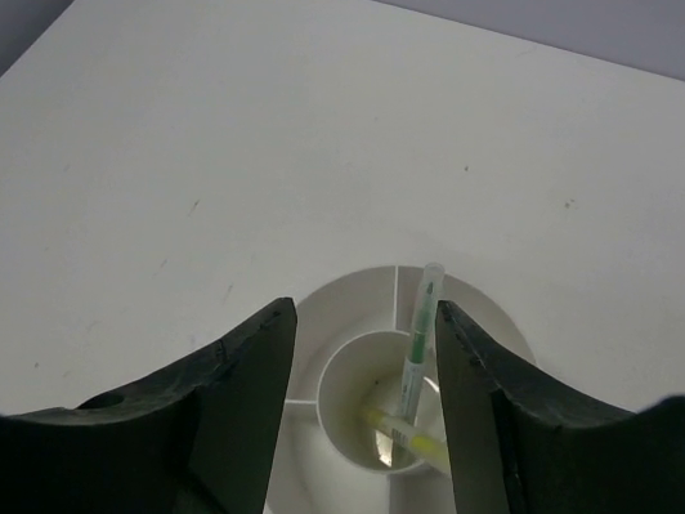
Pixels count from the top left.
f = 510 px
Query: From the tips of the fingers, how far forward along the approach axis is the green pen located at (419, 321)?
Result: 4.2 centimeters
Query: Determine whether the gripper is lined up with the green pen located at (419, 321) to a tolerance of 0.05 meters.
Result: no
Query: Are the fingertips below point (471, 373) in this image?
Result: no
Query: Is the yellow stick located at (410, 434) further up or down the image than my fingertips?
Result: down
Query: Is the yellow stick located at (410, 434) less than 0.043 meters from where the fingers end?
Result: no
